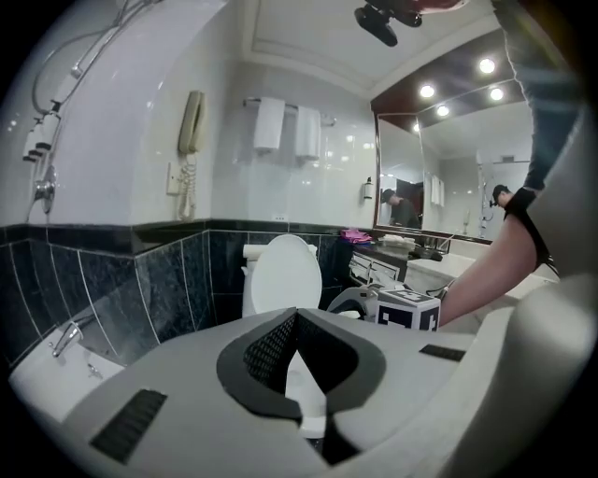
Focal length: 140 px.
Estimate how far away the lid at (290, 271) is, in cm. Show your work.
Actual size ≈ 33.3 cm
Edges: (252, 275), (319, 269)
Size in pixels = √((319 − 252)² + (275 − 269)²) = 67 px
Distance from the camera = focal length × actual size / size in pixels = 140 × 33.3 / 67 = 69.6 cm
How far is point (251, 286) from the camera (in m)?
0.599
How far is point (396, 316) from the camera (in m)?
0.130
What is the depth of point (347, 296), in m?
0.243
